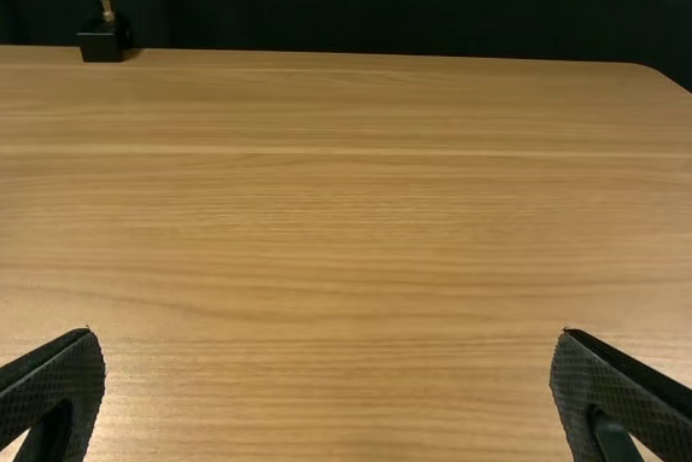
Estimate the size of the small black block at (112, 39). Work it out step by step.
True span ≈ 6.3 cm
Endpoints: (79, 43), (131, 38)
Span in the image = √((131 - 79)² + (43 - 38)²) = 52 px
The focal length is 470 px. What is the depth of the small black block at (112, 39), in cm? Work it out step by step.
Distance from the camera = focal length × true span / span in the image = 470 × 6.3 / 52 = 56.9 cm
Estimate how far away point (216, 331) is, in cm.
26.4
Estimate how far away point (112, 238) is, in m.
0.319
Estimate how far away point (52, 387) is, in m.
0.079
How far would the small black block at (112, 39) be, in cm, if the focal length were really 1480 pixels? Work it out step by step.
Distance from the camera = focal length × true span / span in the image = 1480 × 6.3 / 52 = 179.3 cm
